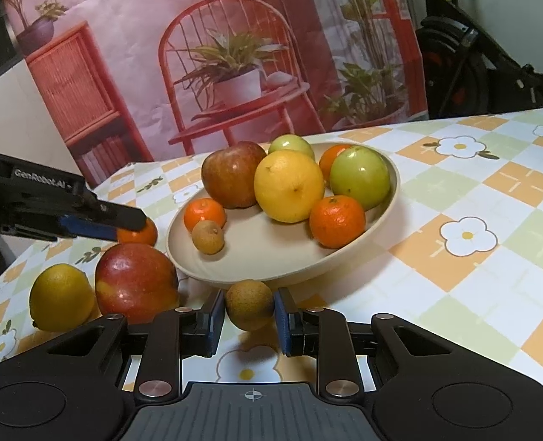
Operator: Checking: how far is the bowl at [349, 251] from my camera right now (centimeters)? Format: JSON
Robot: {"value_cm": 17.9}
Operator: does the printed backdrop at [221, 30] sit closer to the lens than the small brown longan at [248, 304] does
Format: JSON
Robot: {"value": false}
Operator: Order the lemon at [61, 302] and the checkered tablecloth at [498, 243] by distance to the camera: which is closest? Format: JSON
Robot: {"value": "checkered tablecloth"}
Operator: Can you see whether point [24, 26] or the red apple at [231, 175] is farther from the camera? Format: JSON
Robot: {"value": "point [24, 26]"}
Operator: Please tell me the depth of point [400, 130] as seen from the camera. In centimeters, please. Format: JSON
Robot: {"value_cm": 36.1}
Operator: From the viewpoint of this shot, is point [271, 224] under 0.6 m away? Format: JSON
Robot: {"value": true}
